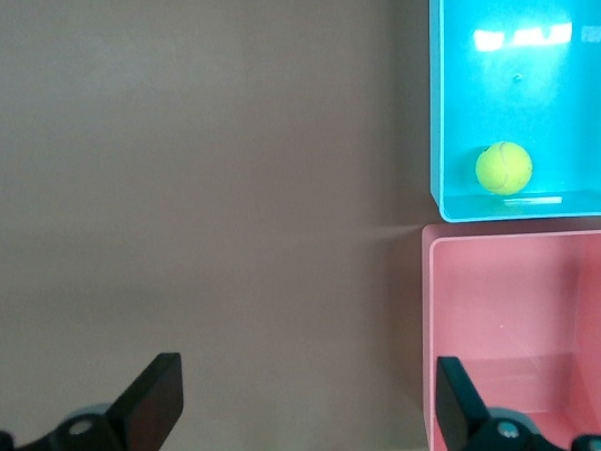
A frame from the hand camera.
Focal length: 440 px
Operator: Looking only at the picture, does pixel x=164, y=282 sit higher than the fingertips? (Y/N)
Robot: Y.
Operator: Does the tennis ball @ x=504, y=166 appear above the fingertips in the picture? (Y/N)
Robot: Y.
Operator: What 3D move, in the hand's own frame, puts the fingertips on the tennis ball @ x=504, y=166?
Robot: 20.9 centimetres to the right, 6.8 centimetres up, 36.2 centimetres forward.
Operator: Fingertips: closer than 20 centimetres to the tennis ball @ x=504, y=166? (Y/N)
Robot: N.
